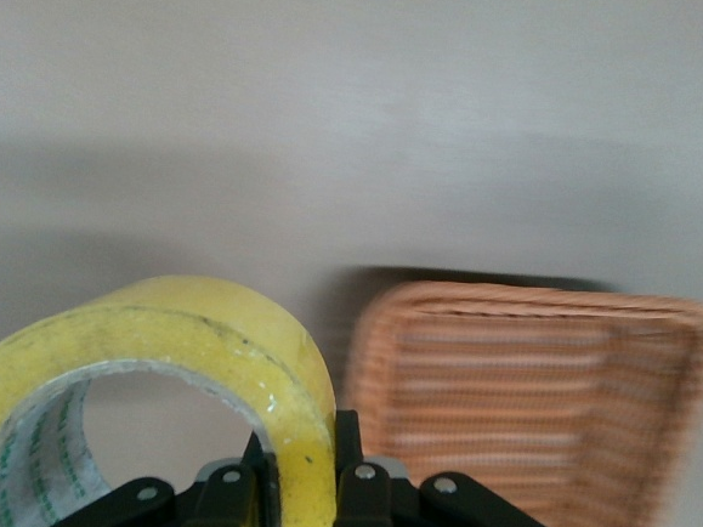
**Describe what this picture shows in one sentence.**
A black gripper holds a yellow roll of tape above a pale grey surface, with an orange-brown woven basket beside it.

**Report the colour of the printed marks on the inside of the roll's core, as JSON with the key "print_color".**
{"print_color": "green"}

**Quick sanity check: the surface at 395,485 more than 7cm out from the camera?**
yes

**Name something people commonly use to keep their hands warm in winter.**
Gloves or mittens

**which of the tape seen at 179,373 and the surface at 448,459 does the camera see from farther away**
the surface at 448,459

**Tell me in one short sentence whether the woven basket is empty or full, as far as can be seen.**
The visible part of the basket is empty.

